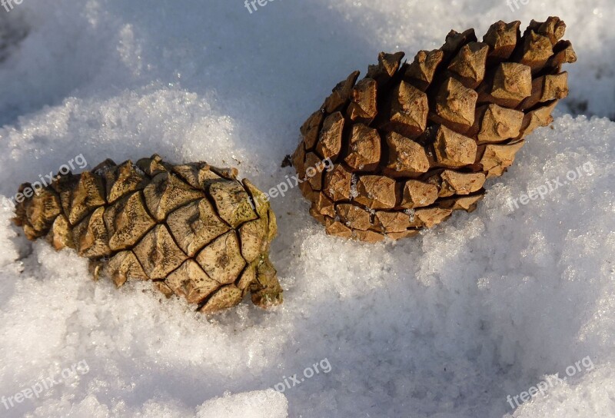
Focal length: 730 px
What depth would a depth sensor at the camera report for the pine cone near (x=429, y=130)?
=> Around 147 millimetres
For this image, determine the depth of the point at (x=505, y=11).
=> Around 187 millimetres
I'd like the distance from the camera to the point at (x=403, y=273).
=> Around 171 millimetres
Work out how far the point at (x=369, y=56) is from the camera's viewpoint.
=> Around 186 millimetres
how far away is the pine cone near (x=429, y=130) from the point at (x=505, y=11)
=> Around 59 millimetres
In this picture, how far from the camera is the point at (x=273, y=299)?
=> Around 165 millimetres
